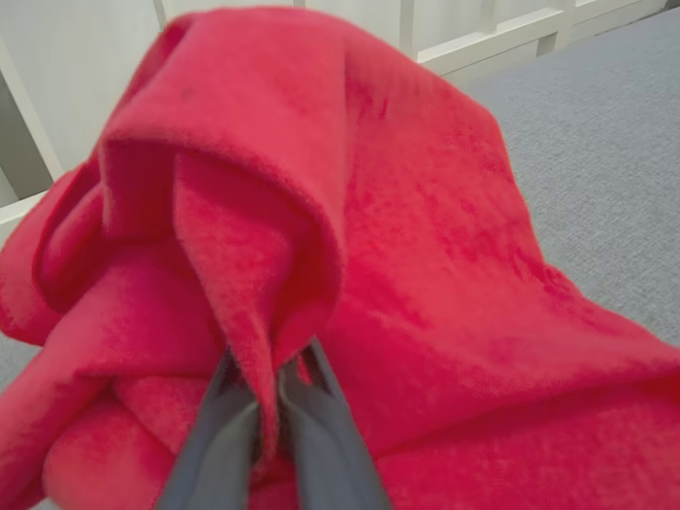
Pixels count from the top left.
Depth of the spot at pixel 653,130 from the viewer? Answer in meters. Depth: 0.329 m.
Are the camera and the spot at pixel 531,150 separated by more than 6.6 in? yes
